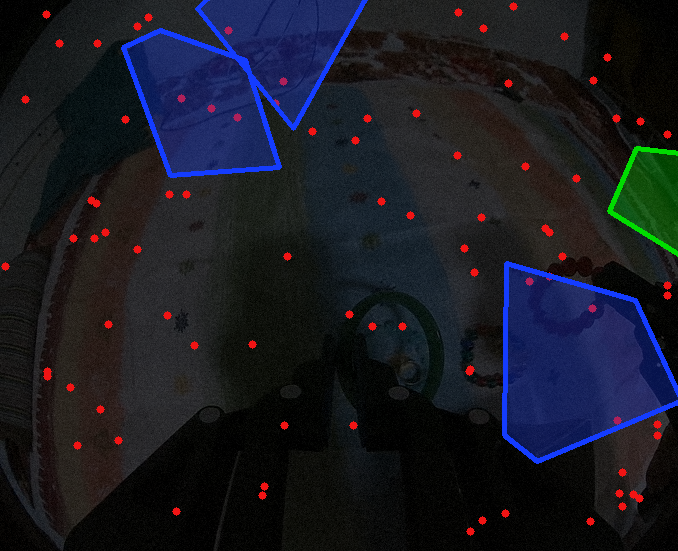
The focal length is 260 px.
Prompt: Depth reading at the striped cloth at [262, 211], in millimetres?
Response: It's roughly 265 mm from the lens.

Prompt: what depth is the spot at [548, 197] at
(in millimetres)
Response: That's 268 mm.

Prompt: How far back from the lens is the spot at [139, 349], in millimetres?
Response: Roughly 191 mm.

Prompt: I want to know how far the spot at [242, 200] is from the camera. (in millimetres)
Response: Roughly 275 mm.

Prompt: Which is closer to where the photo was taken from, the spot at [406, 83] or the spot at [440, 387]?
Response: The spot at [440, 387], I think.

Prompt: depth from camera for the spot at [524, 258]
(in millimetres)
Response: The spot at [524, 258] sits about 224 mm away.

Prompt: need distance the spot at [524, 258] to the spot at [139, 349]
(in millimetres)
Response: 401 mm or so.

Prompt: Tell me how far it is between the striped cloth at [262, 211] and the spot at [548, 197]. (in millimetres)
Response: Roughly 377 mm.

